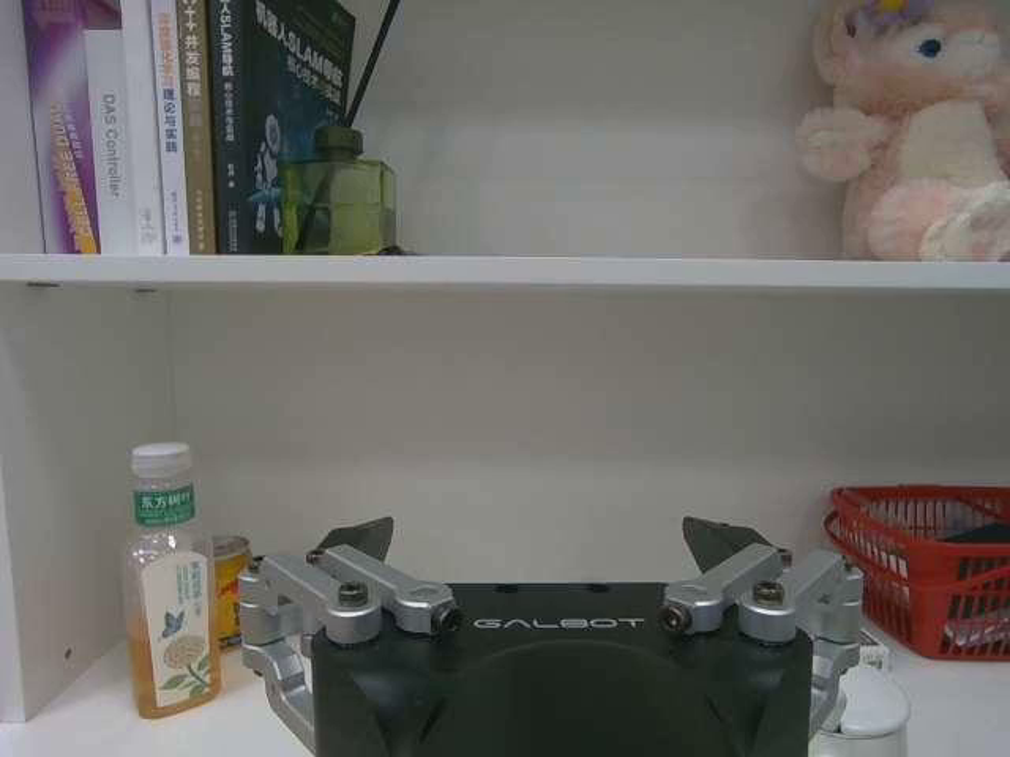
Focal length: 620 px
Input: Figure out the length of the small bottle located at <169, 555>.
Output: 0.207 m
Input: What's the distance to the small bottle located at <169, 555> from the camera position?
Output: 0.458 m
